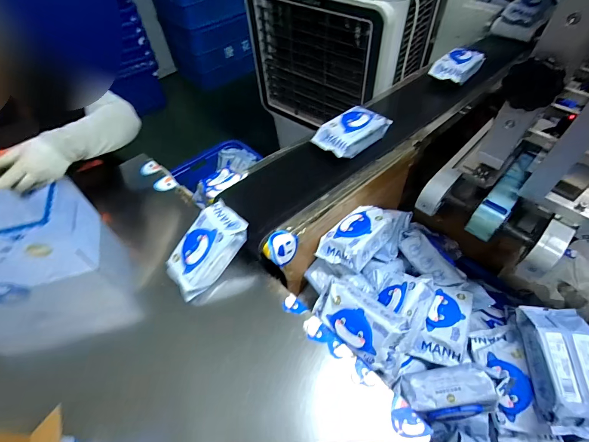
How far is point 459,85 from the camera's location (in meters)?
1.248

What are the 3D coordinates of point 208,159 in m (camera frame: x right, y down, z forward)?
(-0.506, -0.362, 1.829)

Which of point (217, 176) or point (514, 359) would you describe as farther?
point (217, 176)

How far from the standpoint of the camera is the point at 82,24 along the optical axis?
208.1 cm

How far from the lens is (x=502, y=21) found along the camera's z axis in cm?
160.3

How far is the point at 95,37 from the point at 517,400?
9.812 ft

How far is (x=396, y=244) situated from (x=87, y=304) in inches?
35.24

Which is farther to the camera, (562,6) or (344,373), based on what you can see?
(344,373)

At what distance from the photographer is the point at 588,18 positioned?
1.365ft

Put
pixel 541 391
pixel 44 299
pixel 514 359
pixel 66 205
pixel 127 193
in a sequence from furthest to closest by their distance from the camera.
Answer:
pixel 127 193
pixel 44 299
pixel 66 205
pixel 514 359
pixel 541 391

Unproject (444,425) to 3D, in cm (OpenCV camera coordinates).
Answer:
(32.4, 44.1, 67.0)

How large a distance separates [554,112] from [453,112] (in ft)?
1.170

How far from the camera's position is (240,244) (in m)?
0.724

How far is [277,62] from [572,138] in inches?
57.54

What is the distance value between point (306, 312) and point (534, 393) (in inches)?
19.17

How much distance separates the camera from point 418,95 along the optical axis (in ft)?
4.746

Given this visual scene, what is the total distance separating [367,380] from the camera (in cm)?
61.2

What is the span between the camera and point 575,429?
1.897ft

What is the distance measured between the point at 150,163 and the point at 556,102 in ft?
4.006

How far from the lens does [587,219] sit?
1.921 feet

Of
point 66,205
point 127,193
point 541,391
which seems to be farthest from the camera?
point 127,193

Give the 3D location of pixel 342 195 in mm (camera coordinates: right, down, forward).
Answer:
(124, -65, 794)

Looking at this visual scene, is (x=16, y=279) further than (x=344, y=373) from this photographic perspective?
Yes
